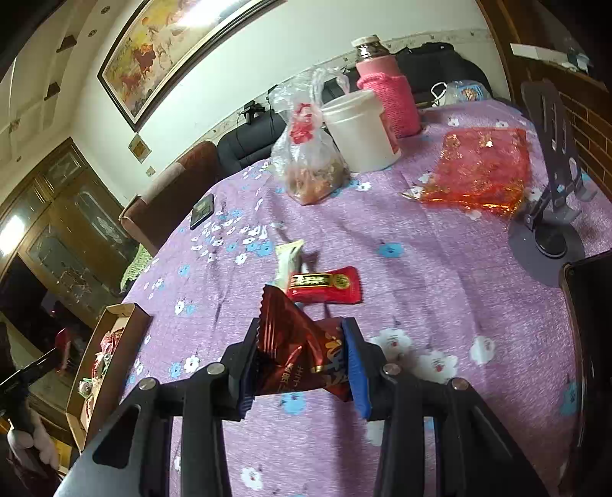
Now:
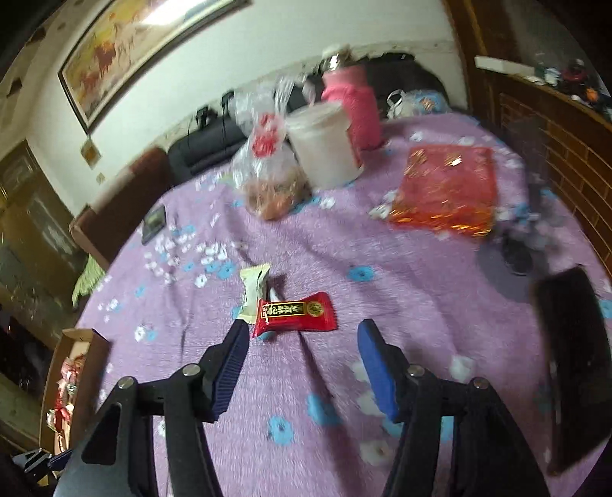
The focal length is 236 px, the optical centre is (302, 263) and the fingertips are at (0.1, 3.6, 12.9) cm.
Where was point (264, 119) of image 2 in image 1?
[299, 107]
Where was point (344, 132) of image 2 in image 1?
[378, 117]
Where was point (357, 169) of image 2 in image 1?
[394, 153]
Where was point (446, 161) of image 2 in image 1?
[479, 143]
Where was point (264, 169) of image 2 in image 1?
[302, 155]
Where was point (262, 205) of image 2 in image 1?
[301, 189]
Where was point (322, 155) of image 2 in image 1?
[357, 140]
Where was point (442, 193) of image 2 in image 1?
[476, 174]
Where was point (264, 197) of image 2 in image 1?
[303, 182]
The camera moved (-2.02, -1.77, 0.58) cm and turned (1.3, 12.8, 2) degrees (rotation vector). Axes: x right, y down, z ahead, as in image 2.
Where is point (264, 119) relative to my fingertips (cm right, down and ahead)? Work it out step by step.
Same point in image 1: (299, 107)
Lens distortion: too large to triangulate
Depth by eye ≈ 25.3 cm
Right of the camera ≈ -4.8 cm
Down from the camera ≈ -18.2 cm
From the fingertips = (right, down, depth) - fingertips = (-4.8, -18.2, 25.3) - (0.1, 3.6, 12.9) = (-4.9, -21.8, 12.4) cm
Between the fingers? no
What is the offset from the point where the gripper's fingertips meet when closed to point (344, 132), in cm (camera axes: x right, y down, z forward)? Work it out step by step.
Same point in image 1: (378, 117)
Lens distortion: too large to triangulate
Depth by eye ≈ 25.7 cm
Right of the camera ≈ 5.3 cm
Down from the camera ≈ -16.3 cm
From the fingertips = (right, down, depth) - fingertips = (5.3, -16.3, 25.7) - (0.1, 3.6, 12.9) = (5.2, -19.9, 12.8) cm
Between the fingers? no
